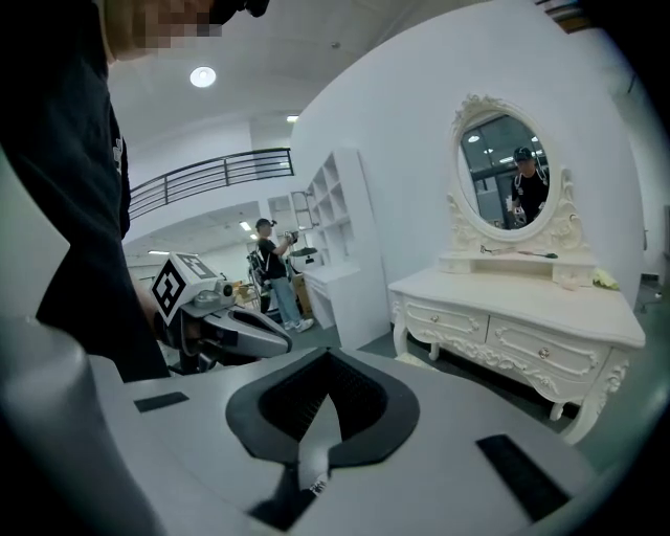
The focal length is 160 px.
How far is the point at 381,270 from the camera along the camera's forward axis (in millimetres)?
1480

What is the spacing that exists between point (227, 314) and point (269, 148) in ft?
15.006

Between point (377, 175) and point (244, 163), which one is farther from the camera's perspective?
point (244, 163)

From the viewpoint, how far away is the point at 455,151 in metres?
0.584

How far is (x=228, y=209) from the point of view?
301.3 cm

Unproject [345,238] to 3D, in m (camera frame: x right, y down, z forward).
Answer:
(0.158, -0.417, 1.992)

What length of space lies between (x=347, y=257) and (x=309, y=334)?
1124 mm

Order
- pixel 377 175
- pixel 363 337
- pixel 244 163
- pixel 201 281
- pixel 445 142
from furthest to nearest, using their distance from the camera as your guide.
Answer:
1. pixel 244 163
2. pixel 363 337
3. pixel 377 175
4. pixel 445 142
5. pixel 201 281

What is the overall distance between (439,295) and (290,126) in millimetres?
5035

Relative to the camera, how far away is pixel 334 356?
96 millimetres

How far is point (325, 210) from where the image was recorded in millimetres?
1878

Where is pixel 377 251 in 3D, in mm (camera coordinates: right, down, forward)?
(410, -177, 1443)

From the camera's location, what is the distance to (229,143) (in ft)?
9.153

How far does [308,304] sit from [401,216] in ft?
6.395

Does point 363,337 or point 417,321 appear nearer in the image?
point 417,321

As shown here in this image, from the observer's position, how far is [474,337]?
0.425 m

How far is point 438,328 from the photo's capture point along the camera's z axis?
563 millimetres
